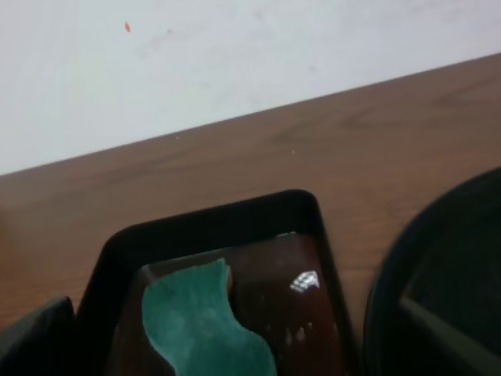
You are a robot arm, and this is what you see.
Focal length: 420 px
alignment offset from the gripper axis to the green scouring sponge @ column 219, row 356	left 0.7 cm and down 13.6 cm
remaining gripper advance to the green scouring sponge @ column 219, row 356	10.4 cm
